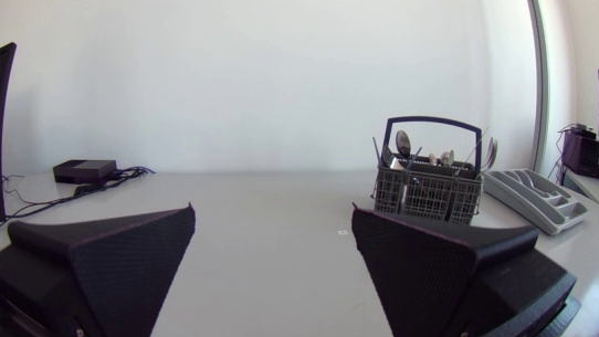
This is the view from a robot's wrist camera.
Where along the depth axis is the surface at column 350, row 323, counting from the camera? 254 millimeters.
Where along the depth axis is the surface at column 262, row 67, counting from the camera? 717 millimeters.
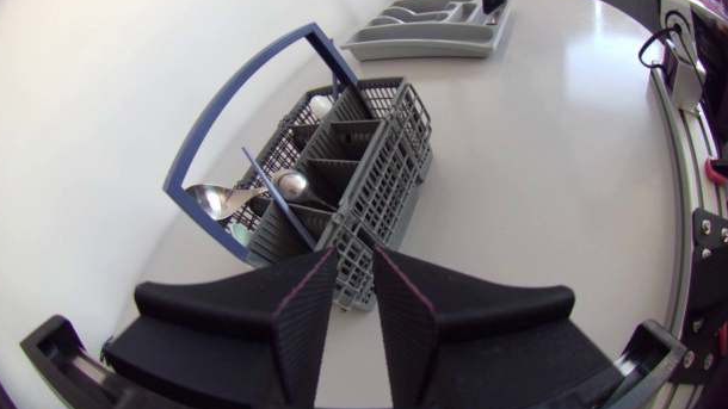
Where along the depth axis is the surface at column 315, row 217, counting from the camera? 221 millimeters.
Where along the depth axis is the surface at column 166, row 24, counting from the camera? 415 millimeters.
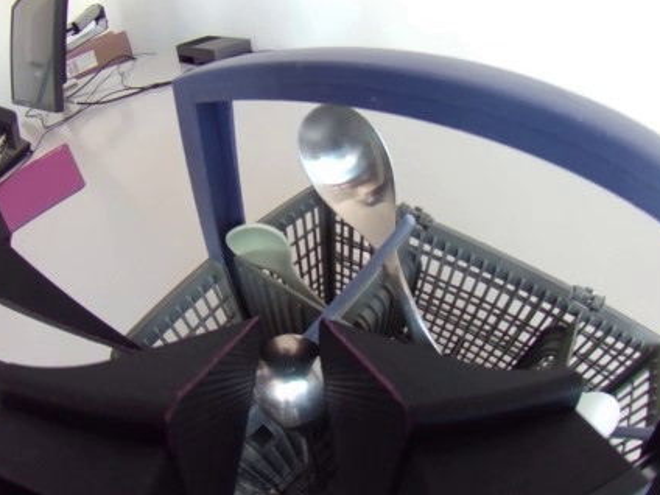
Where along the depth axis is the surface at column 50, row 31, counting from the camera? 454 millimeters.
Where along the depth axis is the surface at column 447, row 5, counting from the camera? 465 millimeters.
